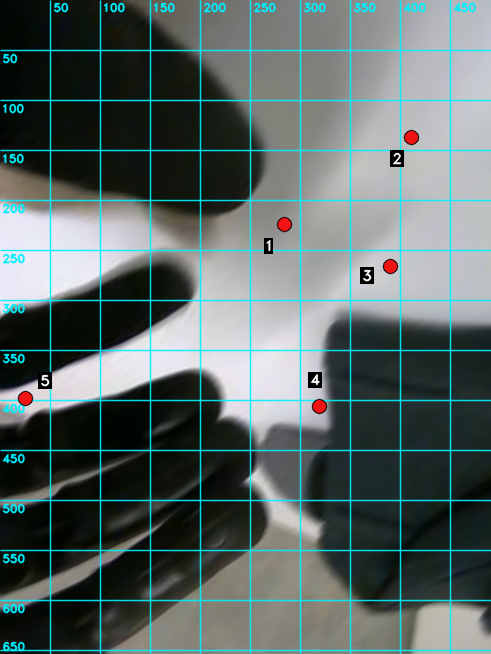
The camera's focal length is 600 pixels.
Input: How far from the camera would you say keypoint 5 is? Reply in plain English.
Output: Roughly 49.1 cm from the viewpoint.
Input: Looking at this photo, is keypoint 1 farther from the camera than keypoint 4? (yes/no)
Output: no
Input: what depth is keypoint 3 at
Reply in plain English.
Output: Roughly 23.2 cm.
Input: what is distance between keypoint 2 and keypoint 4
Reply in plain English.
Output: Close to 18.1 cm.
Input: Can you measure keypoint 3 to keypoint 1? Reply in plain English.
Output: I get 4.4 cm.
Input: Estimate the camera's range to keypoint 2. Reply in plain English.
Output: Close to 18.6 cm.
